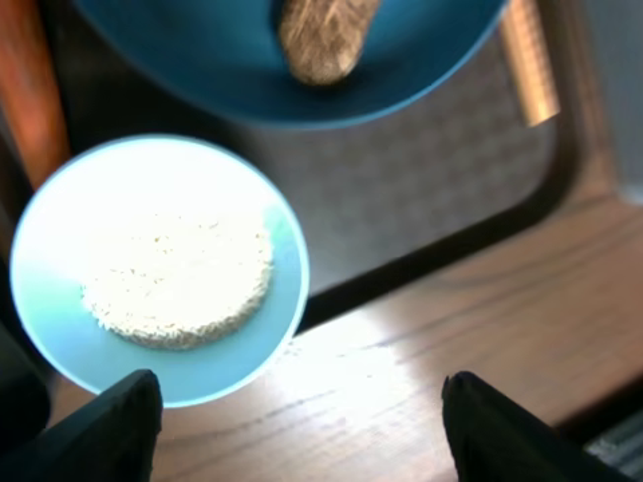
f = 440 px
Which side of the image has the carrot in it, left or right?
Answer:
Left
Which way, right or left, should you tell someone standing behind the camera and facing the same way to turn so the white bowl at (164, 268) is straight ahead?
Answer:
Left
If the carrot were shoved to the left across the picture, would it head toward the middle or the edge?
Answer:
The edge
